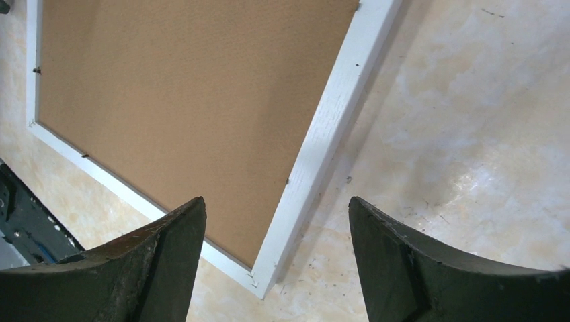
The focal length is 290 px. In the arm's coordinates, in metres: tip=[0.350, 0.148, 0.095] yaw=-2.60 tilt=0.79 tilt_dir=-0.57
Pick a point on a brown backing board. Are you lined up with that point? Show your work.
Brown backing board: pixel (183, 83)
Going straight down, the gripper lands at: (311, 180)
Offset right in the image ≈ -0.113 m
Offset up in the image ≈ 0.069 m
Image right, in the arm's axes = (cos(yaw), sin(yaw)) = (cos(-2.60), sin(-2.60)) = (-0.857, -0.516)
Image up, in the arm's axes = (-sin(yaw), cos(yaw)) = (0.516, -0.857)
Move = offset right · image right + offset up · image up = -0.113 · (-0.857, -0.516) + 0.069 · (0.516, -0.857) = (0.132, -0.001) m
New position = tip + move = (0.350, 0.148) + (0.132, -0.001) = (0.482, 0.147) m
Distance to move = √(0.132² + (-0.001)²) = 0.132 m
Lined up (within 0.02 m)? 0.132 ≥ 0.02, so no
